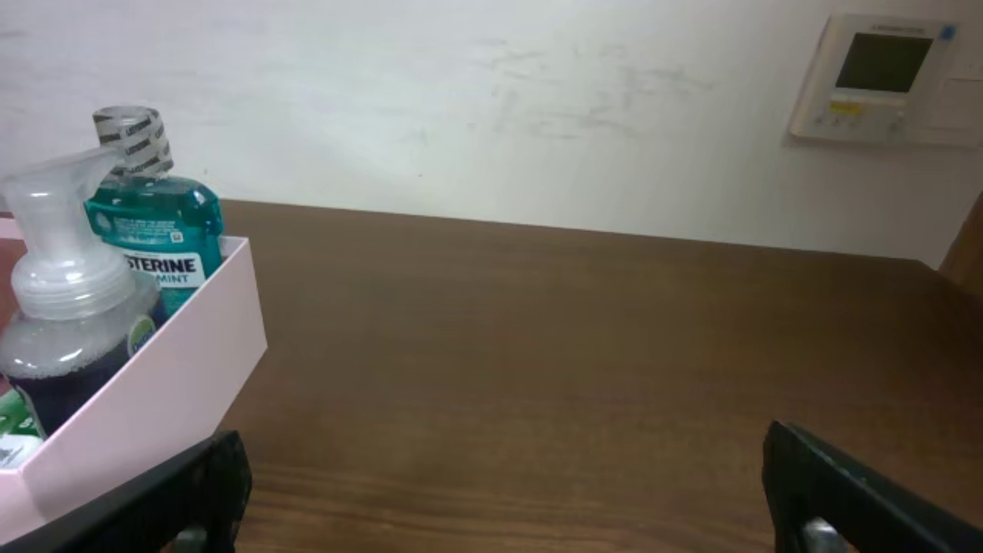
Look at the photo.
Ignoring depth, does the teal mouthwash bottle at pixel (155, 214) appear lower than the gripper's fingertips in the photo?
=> no
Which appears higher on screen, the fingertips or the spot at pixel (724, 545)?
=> the fingertips
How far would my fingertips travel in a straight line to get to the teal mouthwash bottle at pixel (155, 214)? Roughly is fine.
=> 0.28 meters
